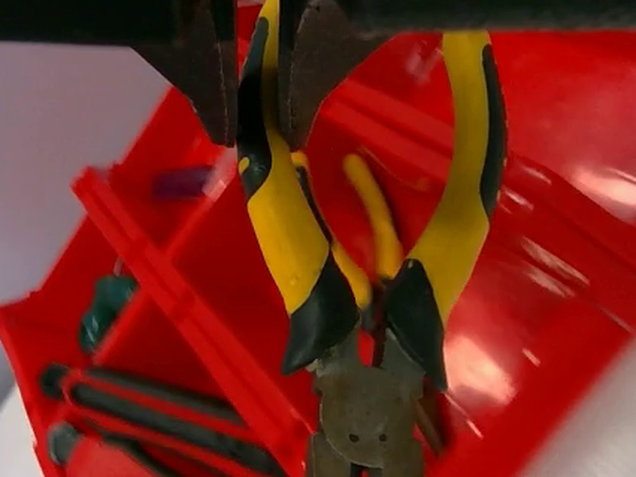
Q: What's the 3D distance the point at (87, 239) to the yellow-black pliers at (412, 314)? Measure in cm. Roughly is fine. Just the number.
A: 37
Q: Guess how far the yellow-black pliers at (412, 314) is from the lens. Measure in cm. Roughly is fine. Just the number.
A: 13
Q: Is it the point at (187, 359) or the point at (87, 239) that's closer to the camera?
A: point at (187, 359)
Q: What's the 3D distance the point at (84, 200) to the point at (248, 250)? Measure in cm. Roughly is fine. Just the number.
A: 13
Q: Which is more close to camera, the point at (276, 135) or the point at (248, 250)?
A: point at (276, 135)
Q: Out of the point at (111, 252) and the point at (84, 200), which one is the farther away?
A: point at (111, 252)
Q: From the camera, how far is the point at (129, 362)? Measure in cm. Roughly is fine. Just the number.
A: 30
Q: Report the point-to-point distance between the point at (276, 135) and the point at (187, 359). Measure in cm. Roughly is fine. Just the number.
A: 22
